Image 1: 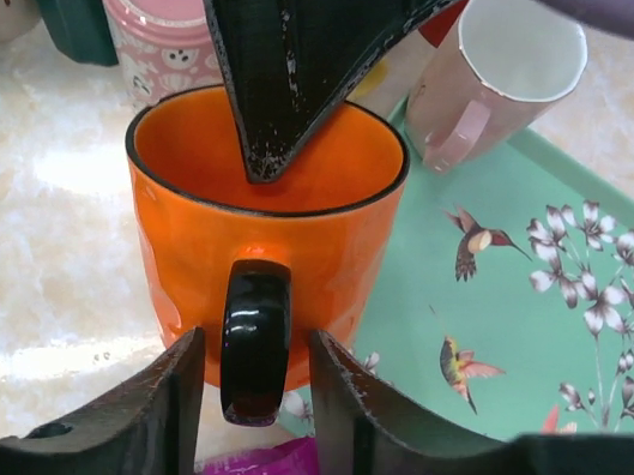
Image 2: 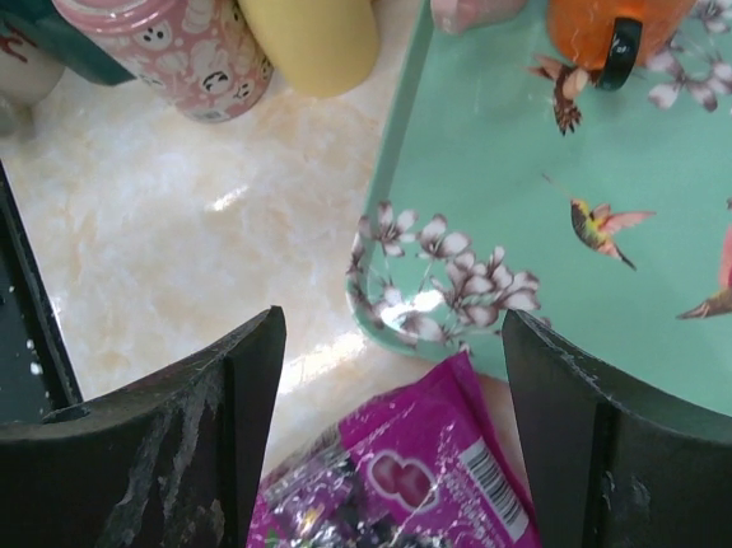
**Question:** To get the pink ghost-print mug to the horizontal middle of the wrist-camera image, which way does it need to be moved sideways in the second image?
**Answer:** right

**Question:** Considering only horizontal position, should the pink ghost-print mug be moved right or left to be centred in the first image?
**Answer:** right

